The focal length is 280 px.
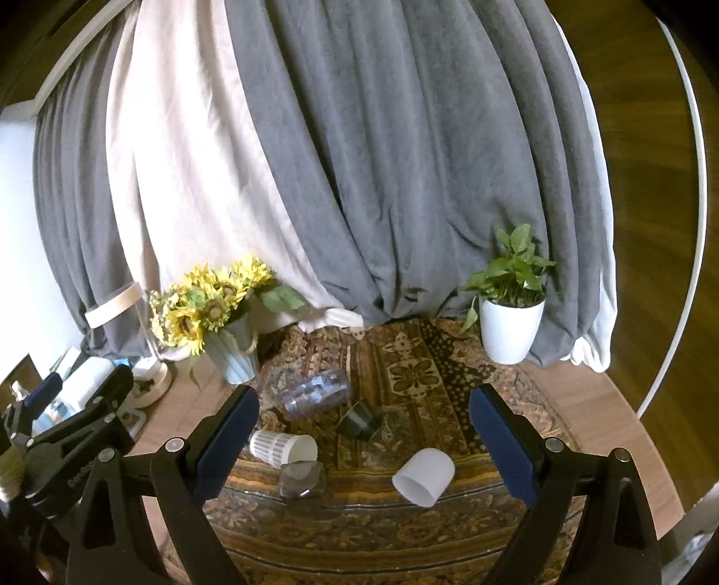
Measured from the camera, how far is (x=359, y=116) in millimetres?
430

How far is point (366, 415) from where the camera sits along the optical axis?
41.5 centimetres

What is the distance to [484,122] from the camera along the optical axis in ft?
1.244

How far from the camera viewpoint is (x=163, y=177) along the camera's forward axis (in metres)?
0.470

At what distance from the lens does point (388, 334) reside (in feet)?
2.216

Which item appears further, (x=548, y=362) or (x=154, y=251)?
(x=154, y=251)

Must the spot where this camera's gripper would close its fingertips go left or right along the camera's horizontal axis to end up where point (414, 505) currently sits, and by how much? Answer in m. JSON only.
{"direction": "right", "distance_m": 0.070}

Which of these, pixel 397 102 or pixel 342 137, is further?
pixel 342 137

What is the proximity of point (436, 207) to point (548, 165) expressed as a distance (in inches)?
9.04

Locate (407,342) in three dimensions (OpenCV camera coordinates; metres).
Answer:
(0.107, 0.080, 0.661)

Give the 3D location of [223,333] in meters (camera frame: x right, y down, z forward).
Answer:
(-0.284, 0.050, 0.509)

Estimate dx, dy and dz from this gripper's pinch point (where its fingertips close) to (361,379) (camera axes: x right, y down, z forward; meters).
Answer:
(-0.004, 0.110, 0.435)

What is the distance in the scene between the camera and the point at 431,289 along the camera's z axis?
22.11 inches

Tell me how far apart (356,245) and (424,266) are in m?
0.149

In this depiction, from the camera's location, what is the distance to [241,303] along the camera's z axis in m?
0.564

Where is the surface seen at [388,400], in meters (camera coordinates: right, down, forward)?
(0.049, 0.172, 0.502)

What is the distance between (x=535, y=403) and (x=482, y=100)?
0.557 meters

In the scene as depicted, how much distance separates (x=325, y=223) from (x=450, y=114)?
13.38 inches

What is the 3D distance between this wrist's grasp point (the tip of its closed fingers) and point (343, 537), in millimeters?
302

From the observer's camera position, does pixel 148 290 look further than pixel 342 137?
Yes

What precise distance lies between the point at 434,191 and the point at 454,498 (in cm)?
50.3

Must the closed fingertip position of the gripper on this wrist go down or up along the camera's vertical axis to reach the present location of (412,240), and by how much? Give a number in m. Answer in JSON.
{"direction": "up", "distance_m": 0.167}

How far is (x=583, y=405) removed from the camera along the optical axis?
374mm

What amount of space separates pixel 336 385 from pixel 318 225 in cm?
31.5

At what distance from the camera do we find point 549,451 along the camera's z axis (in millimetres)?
61

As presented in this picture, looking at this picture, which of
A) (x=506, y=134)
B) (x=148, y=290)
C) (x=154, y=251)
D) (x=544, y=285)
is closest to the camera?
(x=506, y=134)

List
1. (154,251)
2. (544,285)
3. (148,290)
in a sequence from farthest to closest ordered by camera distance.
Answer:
(148,290)
(154,251)
(544,285)
